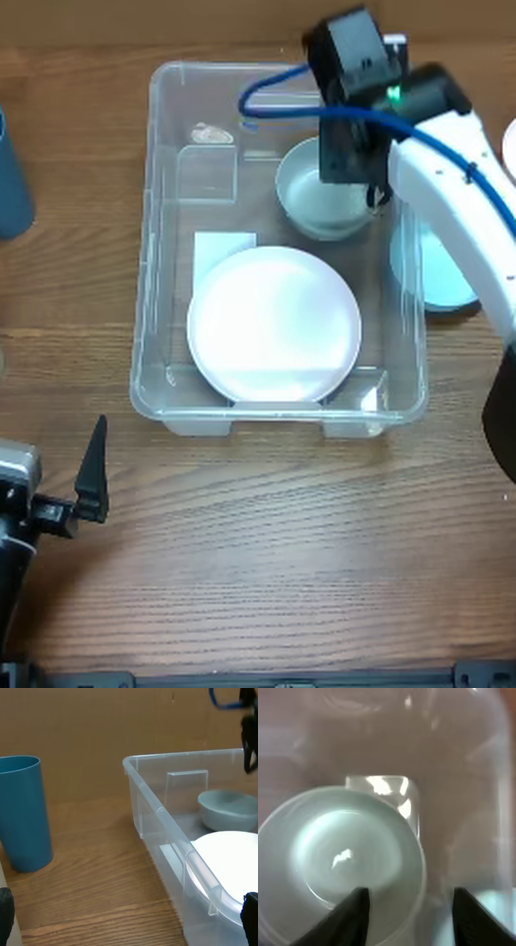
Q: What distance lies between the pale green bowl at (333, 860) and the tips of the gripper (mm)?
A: 125 mm
